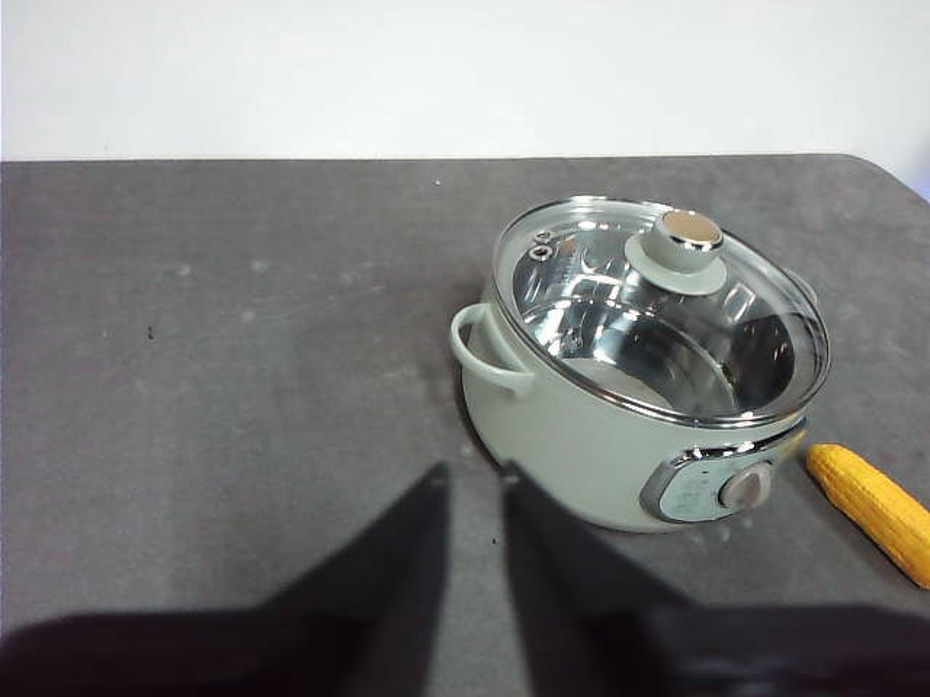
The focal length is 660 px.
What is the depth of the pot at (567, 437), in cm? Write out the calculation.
Physical span ≈ 22.5 cm
Opposite edges: (491, 271), (788, 457)
Span in the image = √((788 - 491)² + (457 - 271)²) = 350 px
Depth = focal length · physical span / span in the image = 660 · 22.5 / 350 = 42.4 cm
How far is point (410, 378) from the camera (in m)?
0.550
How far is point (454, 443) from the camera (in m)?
0.510
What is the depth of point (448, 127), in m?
0.813
